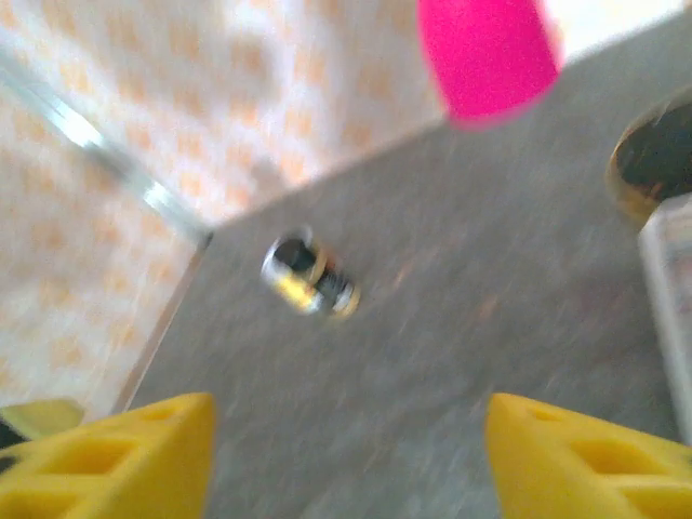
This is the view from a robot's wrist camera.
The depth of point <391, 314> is 0.43 metres.
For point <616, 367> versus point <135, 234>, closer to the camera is point <616, 367>.
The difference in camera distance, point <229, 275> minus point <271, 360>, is 0.20 metres.
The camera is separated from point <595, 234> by 0.35 metres.
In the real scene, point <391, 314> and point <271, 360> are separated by 0.16 metres, point to point.
